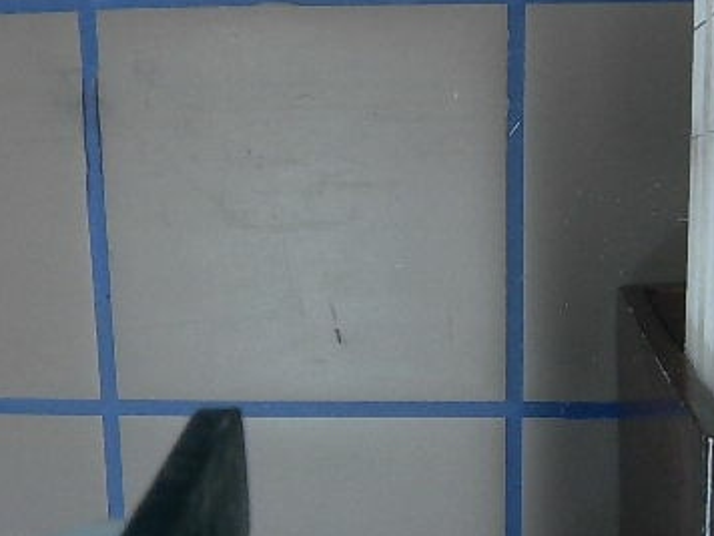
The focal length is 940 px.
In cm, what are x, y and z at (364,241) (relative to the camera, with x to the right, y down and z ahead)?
(0.4, -1.5, 53.4)

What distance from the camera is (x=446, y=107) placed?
0.511m

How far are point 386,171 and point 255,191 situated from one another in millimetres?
75

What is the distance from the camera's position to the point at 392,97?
514mm

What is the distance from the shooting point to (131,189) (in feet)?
1.793

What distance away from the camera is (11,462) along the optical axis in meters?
0.593

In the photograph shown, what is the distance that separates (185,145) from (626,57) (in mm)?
250

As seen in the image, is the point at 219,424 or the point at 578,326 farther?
the point at 578,326

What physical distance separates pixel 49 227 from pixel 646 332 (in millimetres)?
339

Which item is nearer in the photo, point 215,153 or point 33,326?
point 215,153

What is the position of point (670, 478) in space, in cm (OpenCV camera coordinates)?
(12.8, 8.6, 38.1)

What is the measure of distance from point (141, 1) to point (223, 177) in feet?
0.350

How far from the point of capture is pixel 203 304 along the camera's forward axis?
21.86 inches

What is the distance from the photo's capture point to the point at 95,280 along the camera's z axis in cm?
56.1

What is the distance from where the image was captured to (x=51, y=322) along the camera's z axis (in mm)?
571

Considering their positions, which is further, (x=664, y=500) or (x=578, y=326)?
(x=578, y=326)

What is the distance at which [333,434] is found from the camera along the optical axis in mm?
561

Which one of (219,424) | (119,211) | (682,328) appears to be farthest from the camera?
(119,211)

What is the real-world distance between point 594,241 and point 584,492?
0.148 metres

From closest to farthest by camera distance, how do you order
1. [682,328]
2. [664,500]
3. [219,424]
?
[219,424], [664,500], [682,328]

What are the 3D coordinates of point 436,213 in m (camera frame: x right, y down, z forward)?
(0.044, -0.030, 0.525)

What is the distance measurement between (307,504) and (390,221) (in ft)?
0.580

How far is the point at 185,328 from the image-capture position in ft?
1.838
